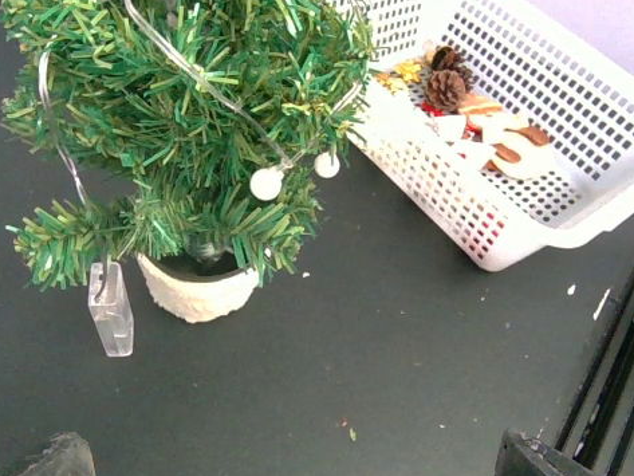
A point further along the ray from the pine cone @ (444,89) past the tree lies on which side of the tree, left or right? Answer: left
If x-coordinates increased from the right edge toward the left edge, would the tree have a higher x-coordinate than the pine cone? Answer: yes
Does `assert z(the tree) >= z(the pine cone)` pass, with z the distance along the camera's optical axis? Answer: no
